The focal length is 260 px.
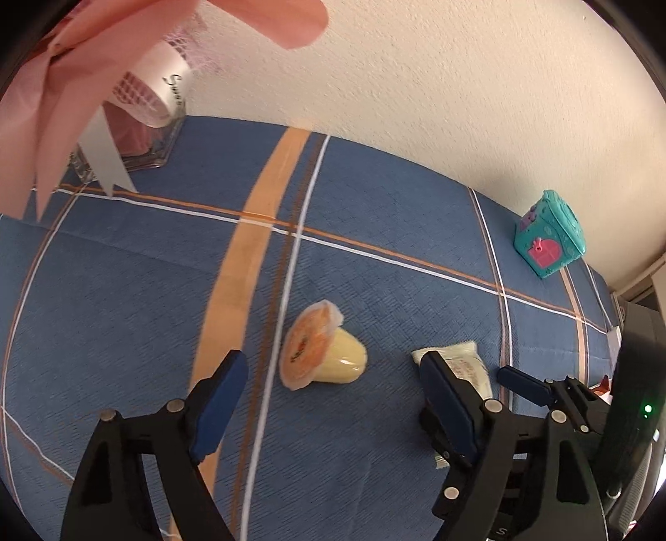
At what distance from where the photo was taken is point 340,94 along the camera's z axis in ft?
0.694

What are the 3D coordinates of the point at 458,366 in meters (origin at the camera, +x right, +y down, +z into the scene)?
(0.086, 0.054, 0.152)

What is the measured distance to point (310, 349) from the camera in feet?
0.381

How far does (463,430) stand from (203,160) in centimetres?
26.2

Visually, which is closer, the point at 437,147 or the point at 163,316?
the point at 163,316

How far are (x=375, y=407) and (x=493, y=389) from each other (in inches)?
4.31

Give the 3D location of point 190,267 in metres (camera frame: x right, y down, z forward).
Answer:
(-0.093, -0.012, 0.150)

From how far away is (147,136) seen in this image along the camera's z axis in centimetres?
15.7

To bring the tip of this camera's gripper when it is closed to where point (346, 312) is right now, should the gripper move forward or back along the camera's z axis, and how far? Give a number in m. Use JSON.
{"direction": "forward", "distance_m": 0.034}

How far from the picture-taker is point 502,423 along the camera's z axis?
58 millimetres

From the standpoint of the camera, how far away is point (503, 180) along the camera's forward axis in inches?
10.62

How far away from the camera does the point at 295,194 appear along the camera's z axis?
0.199m

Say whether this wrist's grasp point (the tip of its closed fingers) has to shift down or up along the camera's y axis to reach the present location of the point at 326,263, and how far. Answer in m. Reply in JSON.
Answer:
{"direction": "up", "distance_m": 0.050}

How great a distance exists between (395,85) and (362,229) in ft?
0.539

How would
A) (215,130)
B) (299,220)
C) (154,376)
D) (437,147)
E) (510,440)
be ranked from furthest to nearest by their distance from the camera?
(437,147) → (215,130) → (299,220) → (154,376) → (510,440)

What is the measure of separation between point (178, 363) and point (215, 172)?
159 mm

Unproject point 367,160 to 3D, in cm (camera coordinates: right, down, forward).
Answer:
(3.8, -13.2, 24.6)

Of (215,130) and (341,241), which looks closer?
(341,241)

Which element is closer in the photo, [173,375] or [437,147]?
[173,375]

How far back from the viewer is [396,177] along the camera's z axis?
0.806 ft

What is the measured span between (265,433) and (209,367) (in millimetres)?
49

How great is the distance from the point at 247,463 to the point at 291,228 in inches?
6.24

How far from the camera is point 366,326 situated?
0.540 ft

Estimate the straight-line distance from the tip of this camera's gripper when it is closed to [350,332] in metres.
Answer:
0.032

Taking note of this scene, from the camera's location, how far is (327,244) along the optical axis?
0.184m

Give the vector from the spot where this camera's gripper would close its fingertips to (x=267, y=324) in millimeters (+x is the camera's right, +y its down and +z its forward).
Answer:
(-38, -11, 18)

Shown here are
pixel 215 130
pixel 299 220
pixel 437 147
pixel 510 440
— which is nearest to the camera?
pixel 510 440
